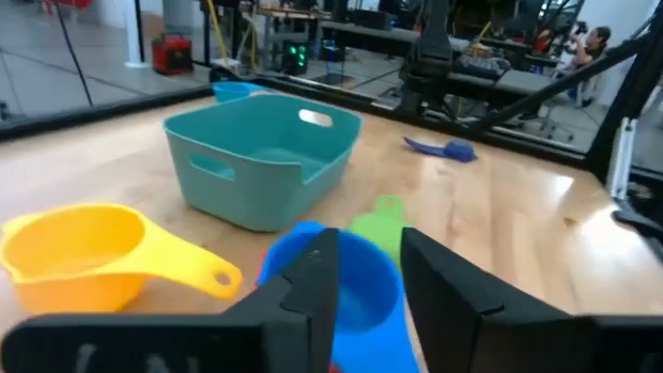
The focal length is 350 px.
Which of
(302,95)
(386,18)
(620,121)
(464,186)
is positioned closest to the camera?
(464,186)

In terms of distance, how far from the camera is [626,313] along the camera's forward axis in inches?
11.62

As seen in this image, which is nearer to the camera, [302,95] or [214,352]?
[214,352]

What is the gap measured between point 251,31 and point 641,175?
4.29 meters

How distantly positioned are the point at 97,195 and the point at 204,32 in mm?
4400

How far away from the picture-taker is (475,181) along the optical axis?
0.51 meters

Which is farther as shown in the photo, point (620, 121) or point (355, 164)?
point (620, 121)

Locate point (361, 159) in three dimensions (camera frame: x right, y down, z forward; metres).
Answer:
(0.045, -0.039, 0.513)

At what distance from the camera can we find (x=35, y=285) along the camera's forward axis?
0.602ft

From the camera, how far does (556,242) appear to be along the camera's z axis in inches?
15.19

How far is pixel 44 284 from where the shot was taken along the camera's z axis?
185 millimetres

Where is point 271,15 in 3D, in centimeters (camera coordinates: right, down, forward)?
(-75.4, -214.2, 434.8)

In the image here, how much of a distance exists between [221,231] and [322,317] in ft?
0.86

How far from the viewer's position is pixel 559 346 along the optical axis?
3.9cm

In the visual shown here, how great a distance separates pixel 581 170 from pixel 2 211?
0.82 meters

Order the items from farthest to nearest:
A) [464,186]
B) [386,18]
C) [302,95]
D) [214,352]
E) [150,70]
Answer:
[150,70], [386,18], [302,95], [464,186], [214,352]

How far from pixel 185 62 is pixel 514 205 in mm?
4265

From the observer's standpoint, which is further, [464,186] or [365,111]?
[365,111]

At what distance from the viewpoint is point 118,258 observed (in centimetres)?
25.3

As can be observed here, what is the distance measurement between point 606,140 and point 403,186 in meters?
0.42

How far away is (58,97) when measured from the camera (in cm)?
259.0

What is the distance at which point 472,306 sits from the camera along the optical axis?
6.1 cm

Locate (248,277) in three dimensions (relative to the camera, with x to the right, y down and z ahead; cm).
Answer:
(-6.4, 7.1, 26.9)
